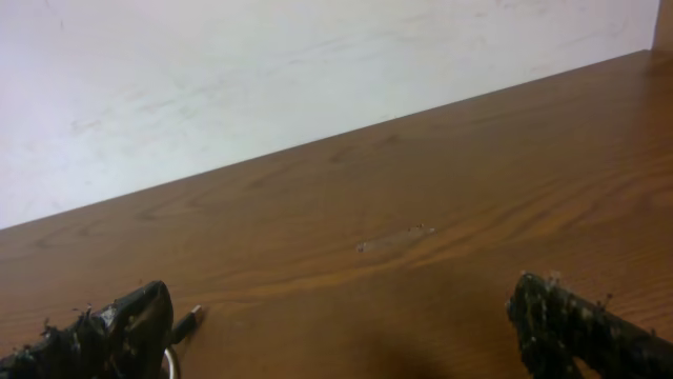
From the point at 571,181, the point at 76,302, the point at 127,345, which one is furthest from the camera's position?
the point at 76,302

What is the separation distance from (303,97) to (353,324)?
0.409 m

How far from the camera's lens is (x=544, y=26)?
54.7 centimetres

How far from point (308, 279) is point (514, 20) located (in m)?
0.517

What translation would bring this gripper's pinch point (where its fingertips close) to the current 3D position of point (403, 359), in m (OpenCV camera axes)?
(0.051, 0.091, 0.154)

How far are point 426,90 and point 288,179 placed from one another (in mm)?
285

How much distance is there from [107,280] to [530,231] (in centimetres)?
49.4

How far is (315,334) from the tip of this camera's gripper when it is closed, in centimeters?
21.3

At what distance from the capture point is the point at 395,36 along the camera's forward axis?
54.4cm

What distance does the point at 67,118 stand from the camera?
1.917ft

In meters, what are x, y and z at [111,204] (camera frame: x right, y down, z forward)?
(-0.416, 0.032, 0.637)

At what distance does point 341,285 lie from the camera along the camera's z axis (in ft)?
1.064

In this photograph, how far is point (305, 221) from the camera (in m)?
0.425

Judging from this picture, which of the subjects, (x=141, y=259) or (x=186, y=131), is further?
(x=186, y=131)

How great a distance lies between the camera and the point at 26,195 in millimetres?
657

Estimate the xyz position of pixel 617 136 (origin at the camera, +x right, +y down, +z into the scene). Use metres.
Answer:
(0.335, -0.061, 0.397)

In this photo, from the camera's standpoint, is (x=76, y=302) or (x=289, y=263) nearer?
(x=289, y=263)

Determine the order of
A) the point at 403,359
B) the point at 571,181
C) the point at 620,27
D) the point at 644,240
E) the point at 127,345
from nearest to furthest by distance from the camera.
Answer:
the point at 127,345 < the point at 403,359 < the point at 644,240 < the point at 571,181 < the point at 620,27

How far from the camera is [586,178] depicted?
1.158 feet

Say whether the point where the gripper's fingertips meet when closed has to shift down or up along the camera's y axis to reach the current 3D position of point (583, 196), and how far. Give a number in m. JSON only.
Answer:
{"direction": "up", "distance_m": 0.027}

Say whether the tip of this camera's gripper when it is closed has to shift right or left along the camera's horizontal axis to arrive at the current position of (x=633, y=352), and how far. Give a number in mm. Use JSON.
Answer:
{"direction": "right", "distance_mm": 53}

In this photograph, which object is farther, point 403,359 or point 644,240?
point 644,240

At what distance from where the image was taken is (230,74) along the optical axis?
56.0cm

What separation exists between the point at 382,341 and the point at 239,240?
0.771 ft

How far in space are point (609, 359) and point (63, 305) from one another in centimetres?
53.1

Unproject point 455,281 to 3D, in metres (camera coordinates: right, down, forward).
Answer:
(0.105, 0.080, 0.293)

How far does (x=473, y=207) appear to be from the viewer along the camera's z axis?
1.190 feet
